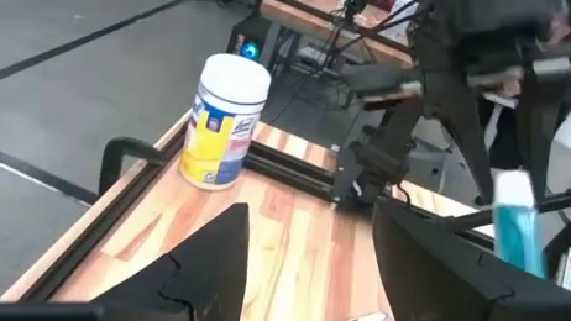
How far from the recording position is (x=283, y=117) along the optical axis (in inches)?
98.94

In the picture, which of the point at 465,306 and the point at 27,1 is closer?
the point at 465,306

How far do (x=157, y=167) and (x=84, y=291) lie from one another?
0.797 feet

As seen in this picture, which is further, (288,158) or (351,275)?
(288,158)

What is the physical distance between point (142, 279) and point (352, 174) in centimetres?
77.2

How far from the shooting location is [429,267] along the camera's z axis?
7.6 centimetres

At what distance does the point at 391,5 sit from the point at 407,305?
220.7 centimetres

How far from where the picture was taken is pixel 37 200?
62.21 inches

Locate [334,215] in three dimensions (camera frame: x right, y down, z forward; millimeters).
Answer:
(90, 101, 751)

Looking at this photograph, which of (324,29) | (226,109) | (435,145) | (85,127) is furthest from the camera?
(435,145)

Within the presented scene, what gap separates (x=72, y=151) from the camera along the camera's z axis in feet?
6.108

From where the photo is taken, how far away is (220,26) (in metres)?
3.790

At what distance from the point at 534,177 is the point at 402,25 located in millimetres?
1850

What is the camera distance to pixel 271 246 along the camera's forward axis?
63.6 centimetres

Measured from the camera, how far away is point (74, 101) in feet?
7.097

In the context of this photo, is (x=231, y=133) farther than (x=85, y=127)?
No

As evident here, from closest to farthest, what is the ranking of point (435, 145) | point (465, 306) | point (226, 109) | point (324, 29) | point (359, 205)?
point (465, 306)
point (226, 109)
point (359, 205)
point (324, 29)
point (435, 145)

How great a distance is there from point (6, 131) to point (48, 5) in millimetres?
1649

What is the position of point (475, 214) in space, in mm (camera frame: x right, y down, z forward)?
(349, 98, 745)

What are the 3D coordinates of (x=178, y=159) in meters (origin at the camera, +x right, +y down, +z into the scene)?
(-0.193, -0.002, 0.722)

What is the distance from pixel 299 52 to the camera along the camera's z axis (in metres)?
3.132

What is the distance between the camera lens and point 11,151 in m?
1.738

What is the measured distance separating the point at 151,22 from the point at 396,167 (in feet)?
10.431
